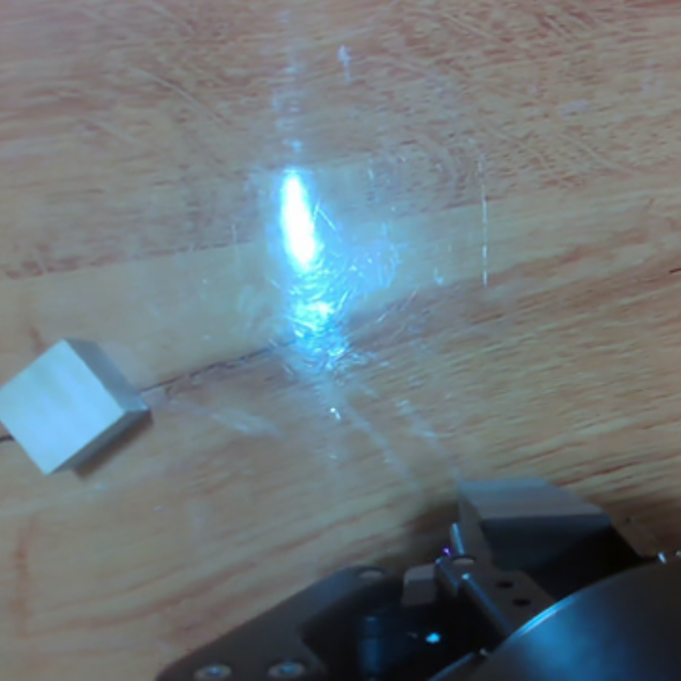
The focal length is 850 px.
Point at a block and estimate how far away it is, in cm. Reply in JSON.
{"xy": [69, 405], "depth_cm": 25.9}
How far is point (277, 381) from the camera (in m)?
0.29
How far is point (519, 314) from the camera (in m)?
0.29
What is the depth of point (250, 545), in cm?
28.9
